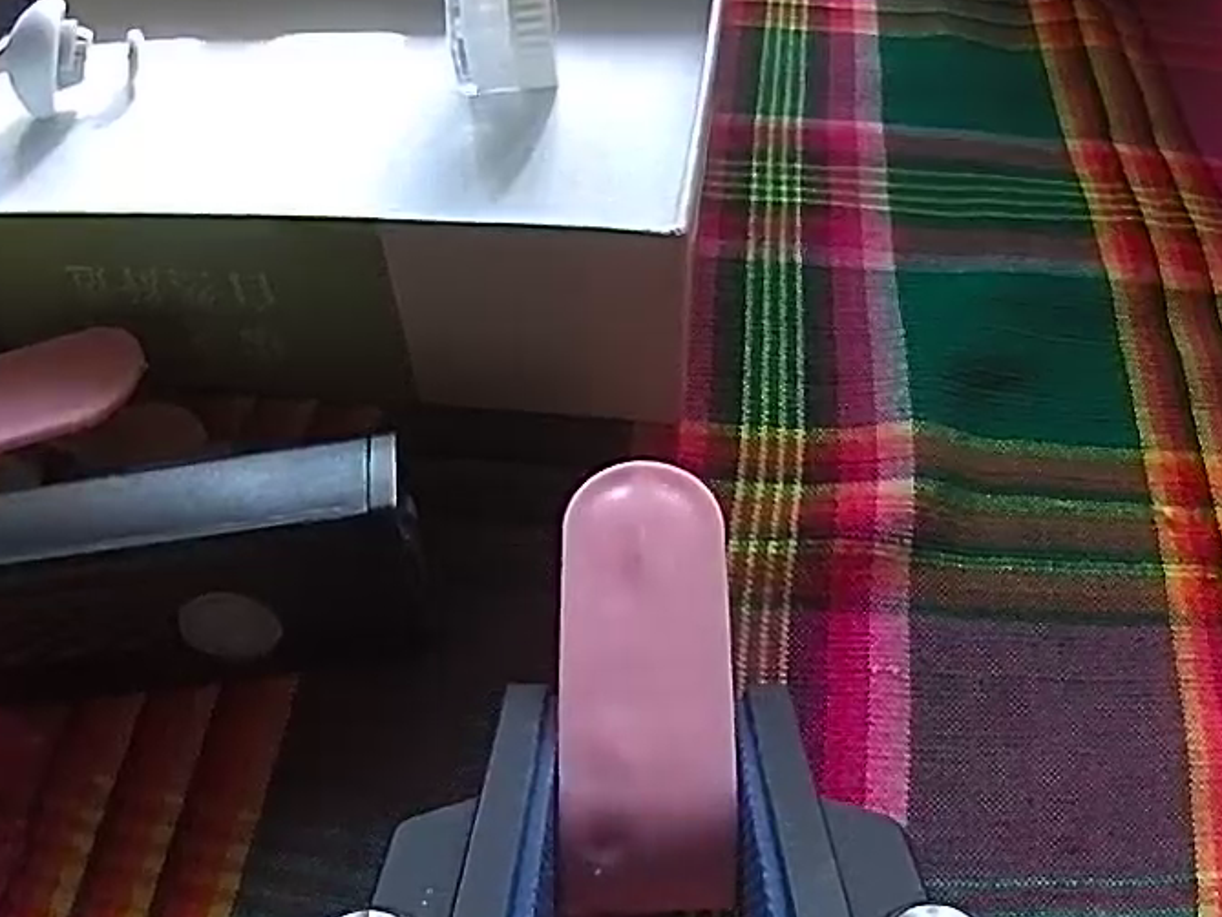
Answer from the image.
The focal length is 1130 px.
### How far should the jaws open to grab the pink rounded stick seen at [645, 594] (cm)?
1.8 cm

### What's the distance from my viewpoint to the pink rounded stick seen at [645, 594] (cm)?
11.6 cm

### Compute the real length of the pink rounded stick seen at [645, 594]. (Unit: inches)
1.9 in

